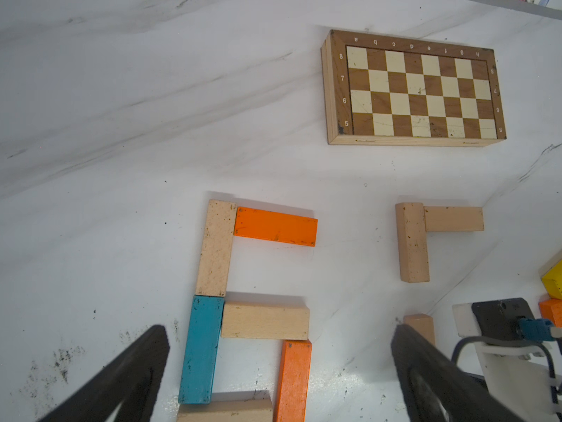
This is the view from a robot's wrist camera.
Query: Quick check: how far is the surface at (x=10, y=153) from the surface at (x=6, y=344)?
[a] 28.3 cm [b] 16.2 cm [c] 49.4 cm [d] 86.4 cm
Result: b
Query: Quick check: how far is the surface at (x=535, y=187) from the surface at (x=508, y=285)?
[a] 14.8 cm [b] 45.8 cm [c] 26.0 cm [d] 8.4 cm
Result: a
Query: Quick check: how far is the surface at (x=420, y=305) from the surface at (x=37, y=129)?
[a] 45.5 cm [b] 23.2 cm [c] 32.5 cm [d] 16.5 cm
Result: a
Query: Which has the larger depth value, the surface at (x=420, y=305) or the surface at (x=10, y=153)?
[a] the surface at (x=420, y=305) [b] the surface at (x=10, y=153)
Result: a
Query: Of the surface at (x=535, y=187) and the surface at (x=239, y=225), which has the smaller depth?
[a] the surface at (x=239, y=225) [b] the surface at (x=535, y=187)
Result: a
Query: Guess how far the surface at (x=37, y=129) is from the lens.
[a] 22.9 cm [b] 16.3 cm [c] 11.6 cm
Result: a
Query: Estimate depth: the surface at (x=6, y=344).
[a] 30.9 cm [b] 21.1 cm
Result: b
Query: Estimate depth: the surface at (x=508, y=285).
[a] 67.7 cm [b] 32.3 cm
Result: b
